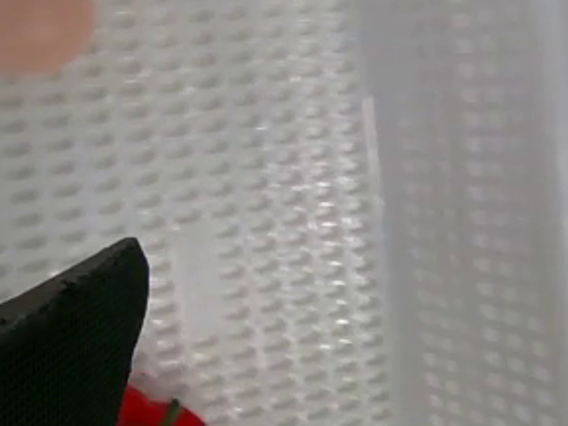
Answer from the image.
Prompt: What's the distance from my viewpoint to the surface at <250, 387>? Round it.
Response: 0.36 metres

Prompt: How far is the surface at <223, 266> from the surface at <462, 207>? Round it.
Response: 0.11 metres

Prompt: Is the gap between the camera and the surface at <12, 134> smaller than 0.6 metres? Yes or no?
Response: yes

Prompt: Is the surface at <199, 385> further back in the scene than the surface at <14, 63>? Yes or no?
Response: yes

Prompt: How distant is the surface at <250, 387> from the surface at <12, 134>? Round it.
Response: 0.15 metres

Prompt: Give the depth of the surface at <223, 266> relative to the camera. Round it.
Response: 0.35 metres

